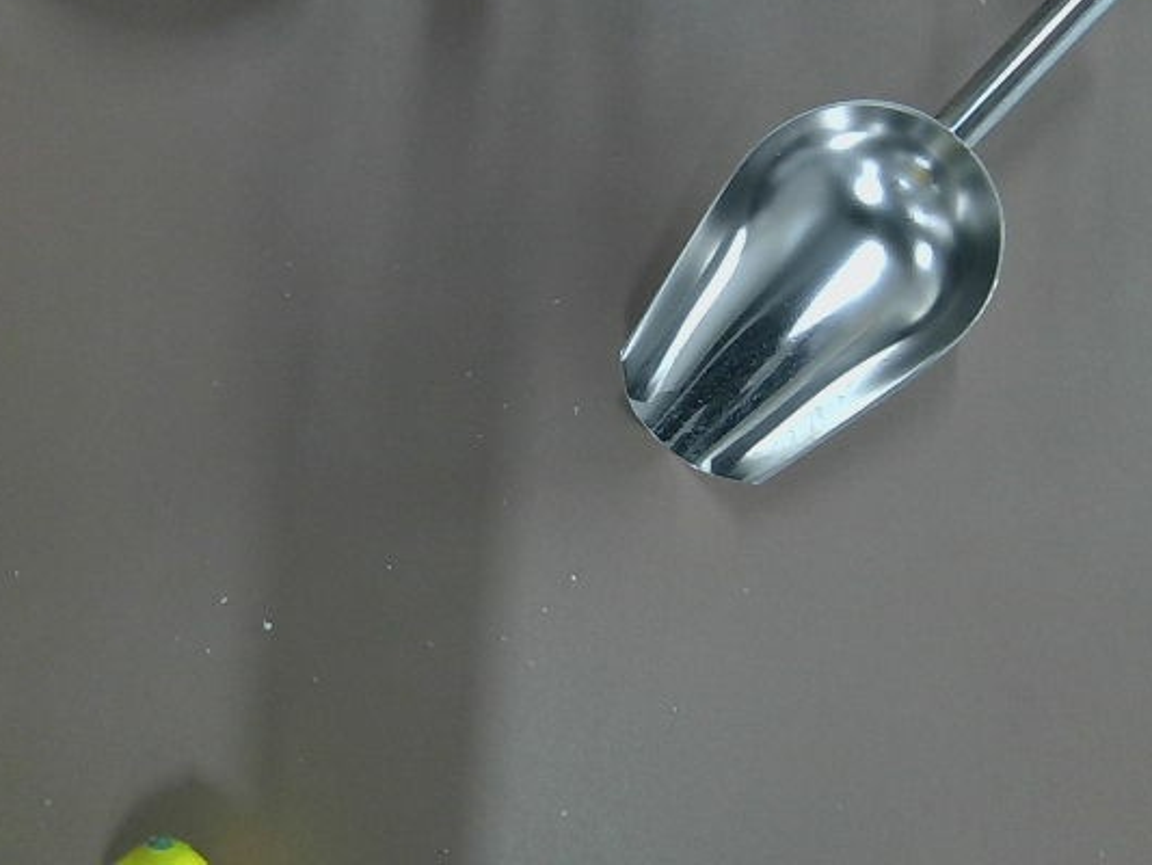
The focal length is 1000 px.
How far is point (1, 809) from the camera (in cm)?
38.1
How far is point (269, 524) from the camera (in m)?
0.385
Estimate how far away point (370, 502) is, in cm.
38.5
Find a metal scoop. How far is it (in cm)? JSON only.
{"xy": [820, 293], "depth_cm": 36.0}
